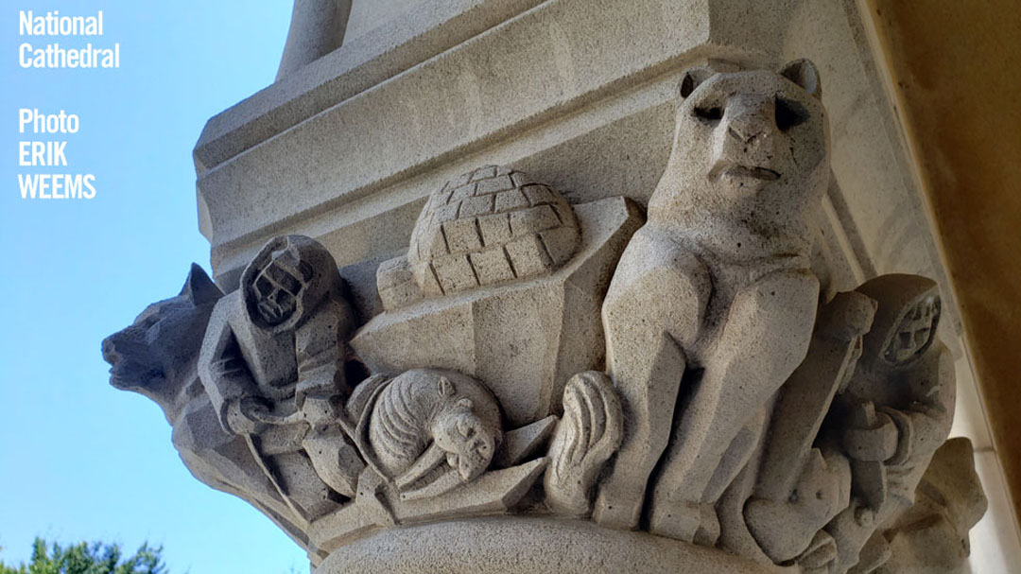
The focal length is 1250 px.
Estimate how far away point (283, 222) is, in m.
1.645
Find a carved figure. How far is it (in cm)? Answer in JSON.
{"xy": [716, 293], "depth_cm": 115.2}
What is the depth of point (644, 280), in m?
1.163
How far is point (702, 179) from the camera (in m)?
1.164
